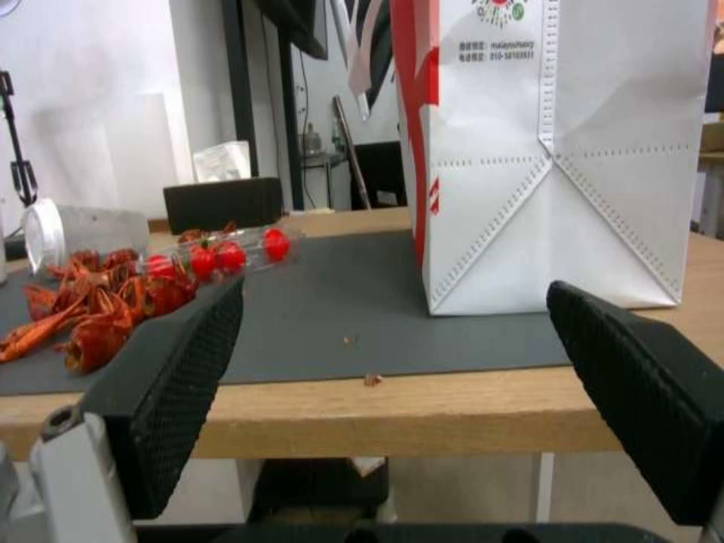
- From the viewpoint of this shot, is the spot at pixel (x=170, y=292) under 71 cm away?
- yes
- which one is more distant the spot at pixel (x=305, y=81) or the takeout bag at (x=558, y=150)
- the spot at pixel (x=305, y=81)
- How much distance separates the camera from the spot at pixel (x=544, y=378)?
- 22.7 cm
